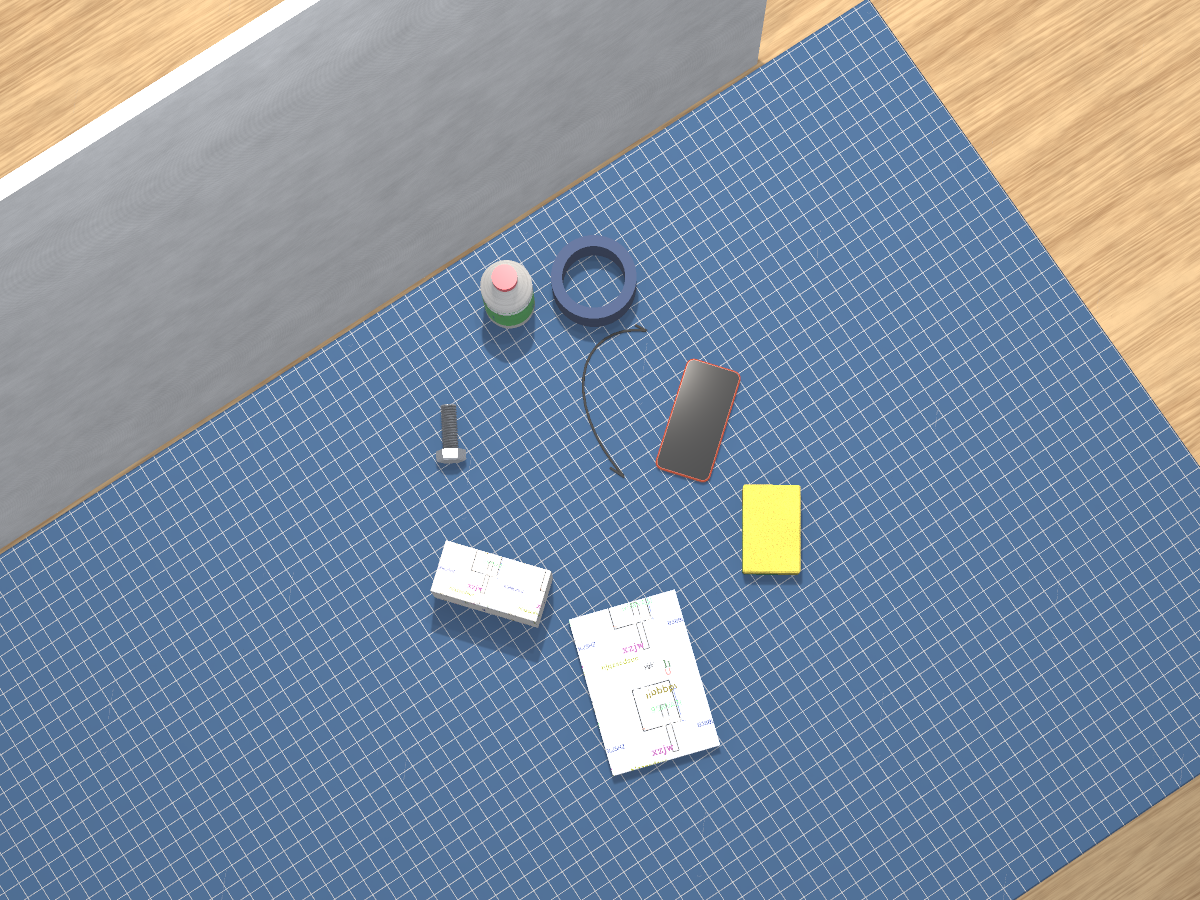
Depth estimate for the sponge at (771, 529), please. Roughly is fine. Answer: 10 feet
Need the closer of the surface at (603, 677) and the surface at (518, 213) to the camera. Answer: The surface at (603, 677)
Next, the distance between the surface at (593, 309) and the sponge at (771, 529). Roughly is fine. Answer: 1 foot
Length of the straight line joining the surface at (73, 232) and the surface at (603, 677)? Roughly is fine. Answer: 3 feet
